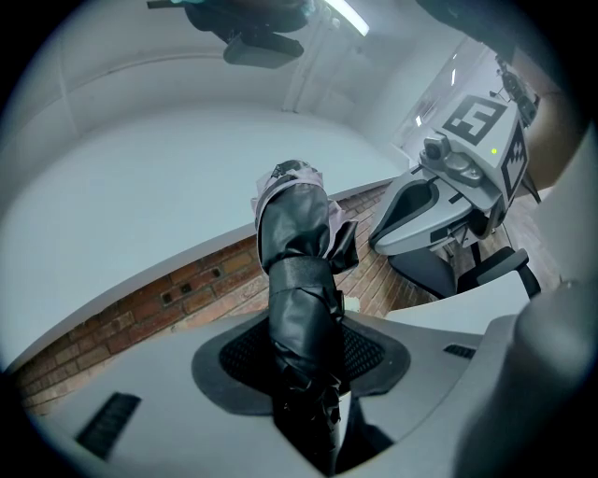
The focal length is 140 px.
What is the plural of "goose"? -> The plural of "goose" is "geese".
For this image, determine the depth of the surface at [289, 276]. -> approx. 9.1 cm
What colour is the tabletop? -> The tabletop is white.
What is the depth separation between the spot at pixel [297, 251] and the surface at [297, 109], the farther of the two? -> approx. 131.2 cm
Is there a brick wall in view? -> Yes, part of a brick wall can be seen.
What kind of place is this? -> It looks like an indoor workspace with a white table and a brick wall.
